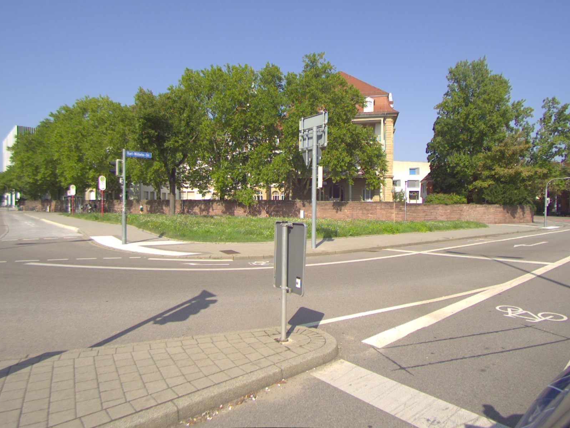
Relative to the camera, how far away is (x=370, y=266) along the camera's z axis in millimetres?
10015

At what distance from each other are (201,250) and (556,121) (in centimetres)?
5117

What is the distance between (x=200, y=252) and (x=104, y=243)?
395 cm

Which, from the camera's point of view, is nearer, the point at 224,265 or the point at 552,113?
the point at 224,265

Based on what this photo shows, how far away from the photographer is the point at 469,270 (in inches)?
370

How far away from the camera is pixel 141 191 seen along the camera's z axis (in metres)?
71.8

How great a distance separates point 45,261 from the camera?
9.09 meters

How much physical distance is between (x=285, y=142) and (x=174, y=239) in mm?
26161

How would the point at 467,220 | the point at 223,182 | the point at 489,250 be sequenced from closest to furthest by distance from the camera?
the point at 489,250, the point at 467,220, the point at 223,182

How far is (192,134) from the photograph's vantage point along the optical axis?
2995cm

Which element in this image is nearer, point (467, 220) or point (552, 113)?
point (467, 220)

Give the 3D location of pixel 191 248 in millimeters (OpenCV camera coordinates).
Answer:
(-3389, 1206, 12774)

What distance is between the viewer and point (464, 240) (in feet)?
63.6

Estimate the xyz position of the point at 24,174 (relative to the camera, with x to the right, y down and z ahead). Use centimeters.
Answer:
(-4373, -634, 5806)

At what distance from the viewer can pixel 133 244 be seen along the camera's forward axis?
1299 centimetres

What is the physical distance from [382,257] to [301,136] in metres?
6.07

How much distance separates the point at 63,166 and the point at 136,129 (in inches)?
1251

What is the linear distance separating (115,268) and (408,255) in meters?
9.48

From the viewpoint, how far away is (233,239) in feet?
47.7

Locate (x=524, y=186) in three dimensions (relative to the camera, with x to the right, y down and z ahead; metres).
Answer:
(28.58, -3.15, 43.05)

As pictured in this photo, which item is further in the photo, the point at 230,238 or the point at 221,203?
the point at 221,203

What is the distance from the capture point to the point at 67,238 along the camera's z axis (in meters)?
14.4

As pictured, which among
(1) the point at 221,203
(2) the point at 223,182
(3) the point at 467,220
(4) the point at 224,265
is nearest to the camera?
(4) the point at 224,265
